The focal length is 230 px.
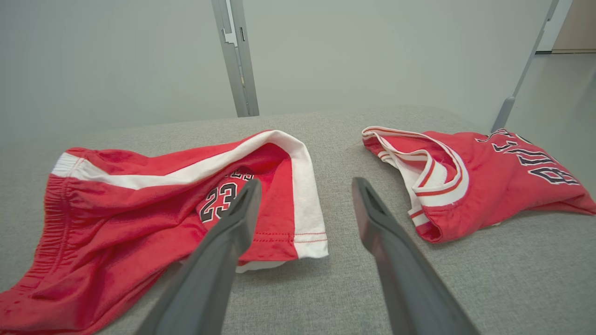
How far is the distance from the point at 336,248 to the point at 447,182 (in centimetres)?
11.4

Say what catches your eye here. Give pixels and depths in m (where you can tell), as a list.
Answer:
- thin grey pole (527, 66): 0.755 m
- beige panel (575, 28)

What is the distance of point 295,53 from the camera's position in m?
0.673

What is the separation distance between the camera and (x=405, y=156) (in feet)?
0.810

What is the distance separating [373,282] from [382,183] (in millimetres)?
115

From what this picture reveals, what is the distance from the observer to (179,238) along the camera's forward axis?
18.0 cm

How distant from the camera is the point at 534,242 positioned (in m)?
0.196

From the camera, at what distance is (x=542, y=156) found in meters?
0.248

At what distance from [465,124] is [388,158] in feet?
0.798

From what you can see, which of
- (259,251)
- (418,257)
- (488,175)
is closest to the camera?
(418,257)

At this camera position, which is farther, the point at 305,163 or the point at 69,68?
the point at 69,68

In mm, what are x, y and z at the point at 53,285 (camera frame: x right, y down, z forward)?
(-165, 79, 144)

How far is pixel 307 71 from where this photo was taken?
708 millimetres

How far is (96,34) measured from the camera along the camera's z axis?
0.585 m

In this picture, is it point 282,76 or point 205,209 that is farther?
point 282,76

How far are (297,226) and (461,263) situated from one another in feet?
0.460

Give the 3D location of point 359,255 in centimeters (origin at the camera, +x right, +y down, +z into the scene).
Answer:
(5.1, 7.3, 19.3)

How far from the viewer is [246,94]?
731 millimetres
